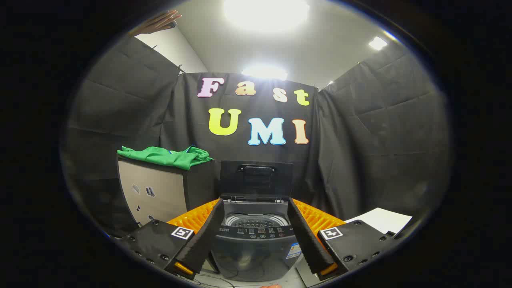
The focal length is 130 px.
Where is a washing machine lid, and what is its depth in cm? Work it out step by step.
Pixel: (255, 180)
Opposite edges: (219, 180), (292, 182)
Size in pixels = √((292 - 219)² + (182 - 180)²) = 73 px
Physical size ≈ 36.0 cm
Depth = focal length · physical size / size in pixels = 130 · 36.0 / 73 = 64.1 cm
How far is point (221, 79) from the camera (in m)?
1.281
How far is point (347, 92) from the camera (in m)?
0.953
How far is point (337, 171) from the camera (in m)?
0.972
